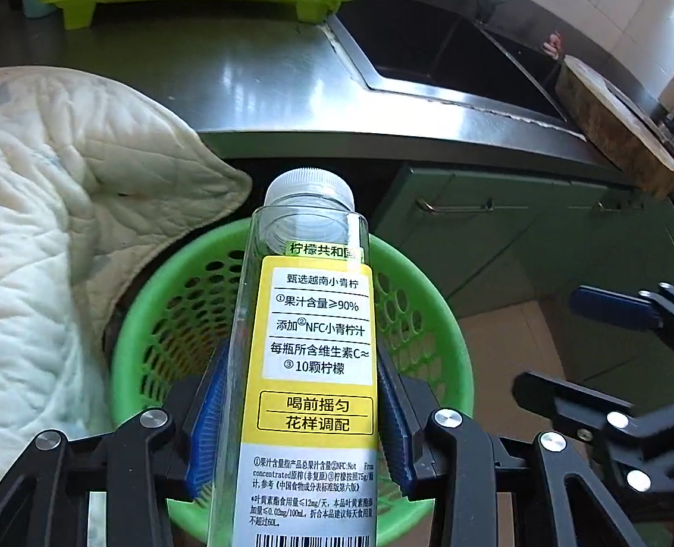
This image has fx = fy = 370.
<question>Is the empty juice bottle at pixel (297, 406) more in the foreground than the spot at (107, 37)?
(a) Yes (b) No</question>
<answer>a</answer>
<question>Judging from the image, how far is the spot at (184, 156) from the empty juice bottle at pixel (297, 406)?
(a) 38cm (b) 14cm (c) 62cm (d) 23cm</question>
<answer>d</answer>
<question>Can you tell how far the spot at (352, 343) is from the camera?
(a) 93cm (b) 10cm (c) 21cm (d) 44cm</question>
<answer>b</answer>
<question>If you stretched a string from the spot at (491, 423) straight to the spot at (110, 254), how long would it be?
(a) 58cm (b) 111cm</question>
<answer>b</answer>
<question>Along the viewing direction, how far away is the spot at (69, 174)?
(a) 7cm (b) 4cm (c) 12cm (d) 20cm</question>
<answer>d</answer>
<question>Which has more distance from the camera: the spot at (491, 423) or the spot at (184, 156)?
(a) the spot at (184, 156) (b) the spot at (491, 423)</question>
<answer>b</answer>
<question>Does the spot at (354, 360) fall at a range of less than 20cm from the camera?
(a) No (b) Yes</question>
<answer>b</answer>
